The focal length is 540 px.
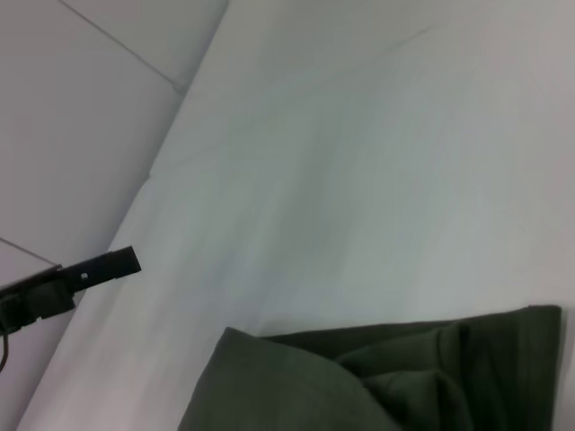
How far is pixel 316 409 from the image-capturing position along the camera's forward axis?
0.248 m

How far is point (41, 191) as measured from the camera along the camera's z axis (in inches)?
33.43

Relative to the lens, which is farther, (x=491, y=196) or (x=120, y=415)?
(x=120, y=415)

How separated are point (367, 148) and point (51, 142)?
61.9 centimetres

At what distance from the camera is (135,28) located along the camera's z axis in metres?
0.964

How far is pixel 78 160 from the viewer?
0.886 meters

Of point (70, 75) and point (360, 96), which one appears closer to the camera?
point (360, 96)

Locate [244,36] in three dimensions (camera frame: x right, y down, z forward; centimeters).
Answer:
(-7.7, -29.2, 88.1)

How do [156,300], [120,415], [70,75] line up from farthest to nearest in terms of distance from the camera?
[70,75], [156,300], [120,415]

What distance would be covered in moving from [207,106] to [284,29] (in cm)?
17.9

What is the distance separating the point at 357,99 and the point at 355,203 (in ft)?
0.412

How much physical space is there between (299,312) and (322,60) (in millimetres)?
313

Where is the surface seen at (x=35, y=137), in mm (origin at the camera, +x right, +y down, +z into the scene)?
(-397, -124, 849)

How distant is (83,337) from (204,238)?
10.55 inches

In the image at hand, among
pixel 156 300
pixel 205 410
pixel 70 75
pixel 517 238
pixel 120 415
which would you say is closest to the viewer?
pixel 517 238

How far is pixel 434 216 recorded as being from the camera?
332 millimetres

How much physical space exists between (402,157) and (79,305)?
613 mm

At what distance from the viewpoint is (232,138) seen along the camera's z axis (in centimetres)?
68.5

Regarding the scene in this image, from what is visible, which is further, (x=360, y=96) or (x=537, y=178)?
(x=360, y=96)

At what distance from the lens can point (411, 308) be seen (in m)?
0.307

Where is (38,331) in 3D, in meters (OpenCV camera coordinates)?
(-0.384, 0.172, 0.830)

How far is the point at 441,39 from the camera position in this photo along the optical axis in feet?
1.409

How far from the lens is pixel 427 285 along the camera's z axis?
0.308 metres
